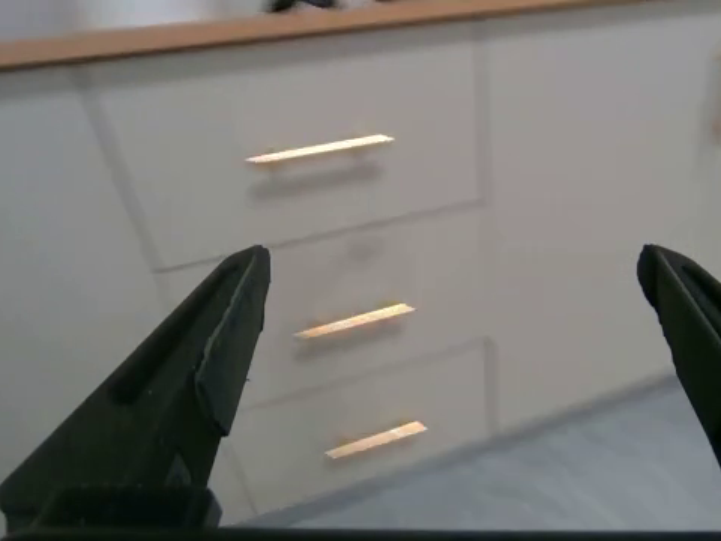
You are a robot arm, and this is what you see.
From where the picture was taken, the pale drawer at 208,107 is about 0.456 meters away.
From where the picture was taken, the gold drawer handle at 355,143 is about 0.520 meters away.
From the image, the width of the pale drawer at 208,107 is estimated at 0.198 meters.
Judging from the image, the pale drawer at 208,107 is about 0.360 meters long.
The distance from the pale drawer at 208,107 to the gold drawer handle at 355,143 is 0.145 meters.
